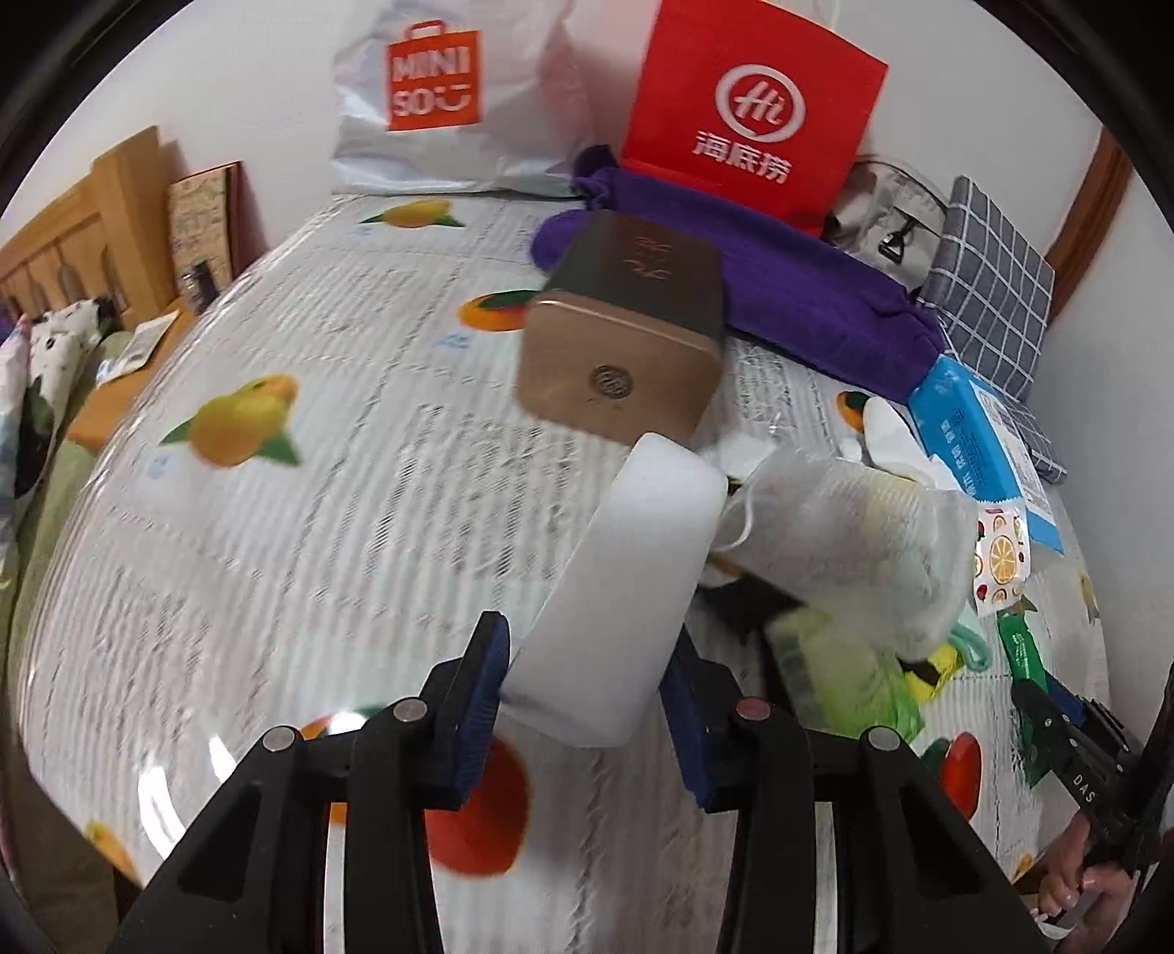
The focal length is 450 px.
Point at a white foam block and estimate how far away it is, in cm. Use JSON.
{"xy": [585, 674], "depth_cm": 8.7}
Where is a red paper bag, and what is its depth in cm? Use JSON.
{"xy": [756, 144], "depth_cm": 30.1}
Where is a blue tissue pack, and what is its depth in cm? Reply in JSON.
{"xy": [963, 422], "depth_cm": 22.1}
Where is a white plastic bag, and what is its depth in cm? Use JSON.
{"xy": [878, 551], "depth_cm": 14.4}
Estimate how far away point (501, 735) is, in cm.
13.1
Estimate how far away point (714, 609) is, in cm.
16.7
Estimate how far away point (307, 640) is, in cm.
13.2
